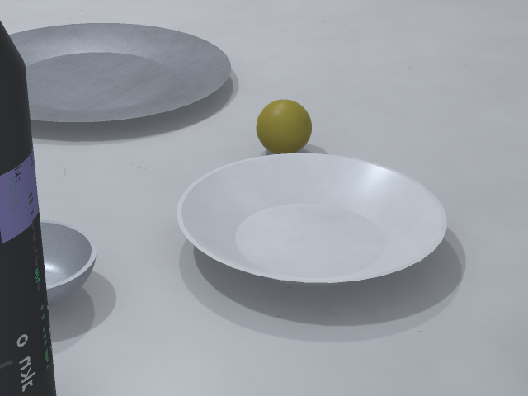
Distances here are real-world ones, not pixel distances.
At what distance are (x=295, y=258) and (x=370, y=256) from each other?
47 mm

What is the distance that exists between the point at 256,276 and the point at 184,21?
50.5cm

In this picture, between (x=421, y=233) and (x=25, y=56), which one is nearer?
(x=421, y=233)

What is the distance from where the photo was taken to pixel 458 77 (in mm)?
946

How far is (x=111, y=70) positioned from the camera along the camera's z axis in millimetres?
934

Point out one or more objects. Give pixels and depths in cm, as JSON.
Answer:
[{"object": "plate", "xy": [311, 218], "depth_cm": 69.4}]

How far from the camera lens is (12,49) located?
16.54 inches

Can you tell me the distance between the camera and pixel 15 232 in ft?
1.427

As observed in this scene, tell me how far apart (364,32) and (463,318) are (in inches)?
20.34

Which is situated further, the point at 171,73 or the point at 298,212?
the point at 171,73

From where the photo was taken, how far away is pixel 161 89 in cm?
89.6

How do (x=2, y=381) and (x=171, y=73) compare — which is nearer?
(x=2, y=381)

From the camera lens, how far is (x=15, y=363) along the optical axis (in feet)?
1.506

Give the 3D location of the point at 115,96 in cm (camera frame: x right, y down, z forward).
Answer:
(-12.8, -8.7, 87.8)

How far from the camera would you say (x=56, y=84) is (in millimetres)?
901

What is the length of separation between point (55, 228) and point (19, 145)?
0.214 m

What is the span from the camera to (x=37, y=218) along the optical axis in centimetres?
45.4

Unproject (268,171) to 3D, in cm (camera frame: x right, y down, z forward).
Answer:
(0.3, -1.9, 72.4)
